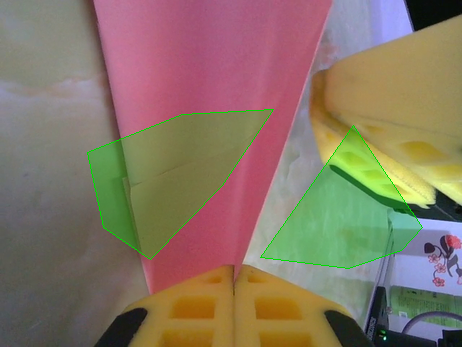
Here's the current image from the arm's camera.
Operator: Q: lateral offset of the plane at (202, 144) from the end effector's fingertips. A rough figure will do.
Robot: 1 centimetre to the left.
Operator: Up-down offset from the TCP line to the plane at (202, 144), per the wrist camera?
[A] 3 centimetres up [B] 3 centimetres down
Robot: A
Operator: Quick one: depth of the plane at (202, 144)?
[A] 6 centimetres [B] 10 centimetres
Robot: B
